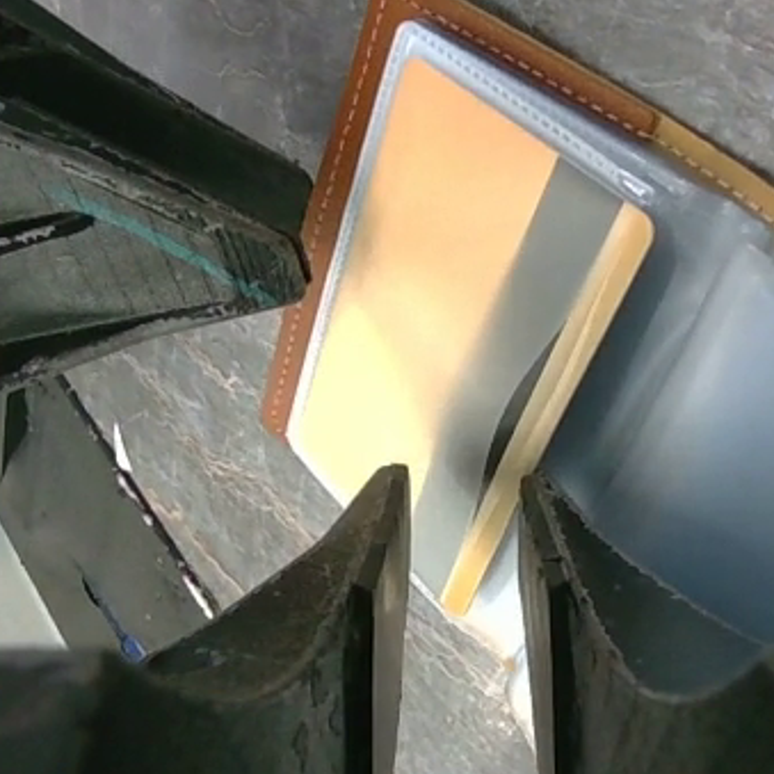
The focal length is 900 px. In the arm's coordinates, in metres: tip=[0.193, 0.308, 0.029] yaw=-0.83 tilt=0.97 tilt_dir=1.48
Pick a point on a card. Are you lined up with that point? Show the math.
Card: pixel (430, 265)
Spot straight below the gripper: (476, 482)
Gap right in the picture ~ -0.009 m
Gap up in the picture ~ 0.036 m
Picture right, in the arm's axes = (cos(yaw), sin(yaw)) = (cos(-0.83), sin(-0.83)) = (0.675, -0.738)
Picture up, in the arm's axes = (-sin(yaw), cos(yaw)) = (0.738, 0.675)
Move = gap right * picture right + gap up * picture up = -0.009 * (0.675, -0.738) + 0.036 * (0.738, 0.675) = (0.020, 0.031) m
Target = tip + move = (0.193, 0.308) + (0.020, 0.031) = (0.213, 0.339) m
Distance to move = sqrt(0.020**2 + 0.031**2) = 0.037 m
Lined up (within 0.02 m)? 0.037 >= 0.02, so no
